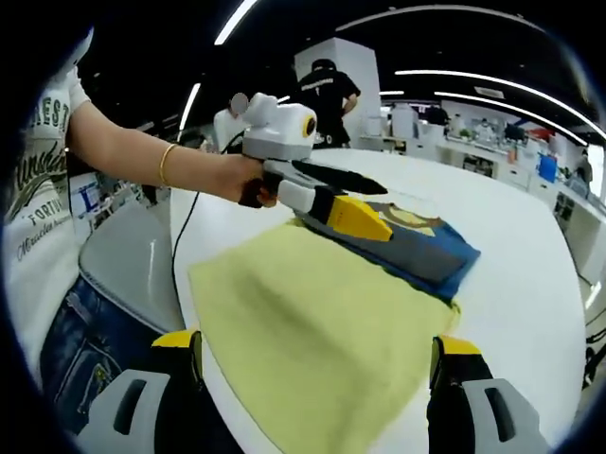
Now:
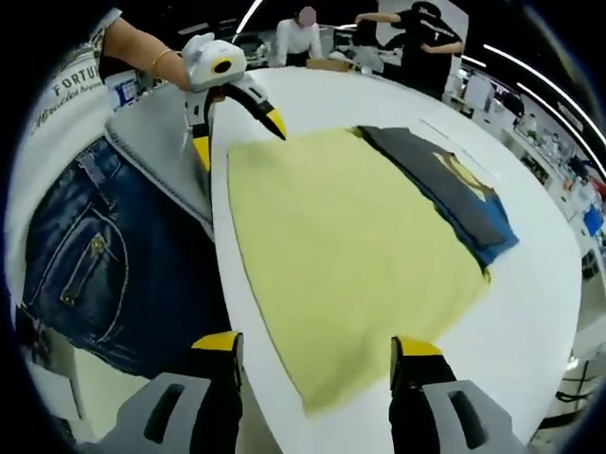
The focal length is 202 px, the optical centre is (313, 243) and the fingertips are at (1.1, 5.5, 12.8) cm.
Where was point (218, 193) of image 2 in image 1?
[188, 317]
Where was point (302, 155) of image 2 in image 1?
[252, 259]
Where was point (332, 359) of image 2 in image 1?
[321, 436]
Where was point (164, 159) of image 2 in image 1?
[135, 291]
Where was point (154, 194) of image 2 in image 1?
[136, 327]
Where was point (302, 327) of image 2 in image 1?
[287, 418]
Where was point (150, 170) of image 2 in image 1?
[124, 304]
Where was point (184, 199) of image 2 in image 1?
[162, 327]
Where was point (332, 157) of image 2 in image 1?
[279, 257]
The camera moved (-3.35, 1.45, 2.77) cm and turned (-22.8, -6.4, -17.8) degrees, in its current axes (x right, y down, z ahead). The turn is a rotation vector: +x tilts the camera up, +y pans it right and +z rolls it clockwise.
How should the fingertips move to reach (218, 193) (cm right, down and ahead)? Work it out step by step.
In image 1: (188, 317)
Lens distortion: too large to triangulate
Estimated depth ≈ 23.3 cm
Right of the camera ≈ -12.3 cm
Down from the camera ≈ -6.5 cm
Offset = (right, down, depth) − fingertips = (-12.3, -6.5, 23.3) − (1.1, 5.5, 12.8) = (-13.4, -12.0, 10.5) cm
Is that point where the fingertips would close? no
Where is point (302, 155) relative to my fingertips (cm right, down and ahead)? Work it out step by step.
In image 1: (252, 259)
Lens distortion: too large to triangulate
Estimated depth ≈ 28.2 cm
Right of the camera ≈ -1.6 cm
Down from the camera ≈ -13.3 cm
Offset = (right, down, depth) − fingertips = (-1.6, -13.3, 28.2) − (1.1, 5.5, 12.8) = (-2.7, -18.8, 15.4) cm
Is that point where the fingertips would close? no
